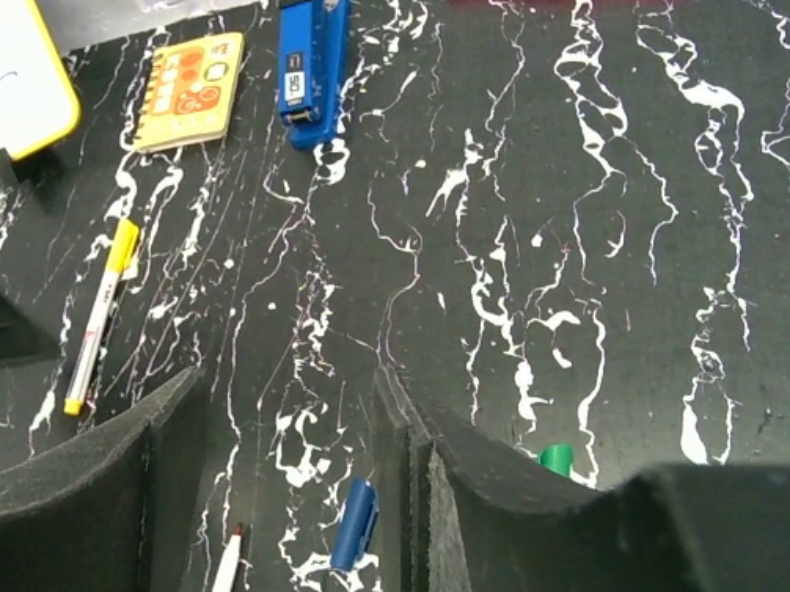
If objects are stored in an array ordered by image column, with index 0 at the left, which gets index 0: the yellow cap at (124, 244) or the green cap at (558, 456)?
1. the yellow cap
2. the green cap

1

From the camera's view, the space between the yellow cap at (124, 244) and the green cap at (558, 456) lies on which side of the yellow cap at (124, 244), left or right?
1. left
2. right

2

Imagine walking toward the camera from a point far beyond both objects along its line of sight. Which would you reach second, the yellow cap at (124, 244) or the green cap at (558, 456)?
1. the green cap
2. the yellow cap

1

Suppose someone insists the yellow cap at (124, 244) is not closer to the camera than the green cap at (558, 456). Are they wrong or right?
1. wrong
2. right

2

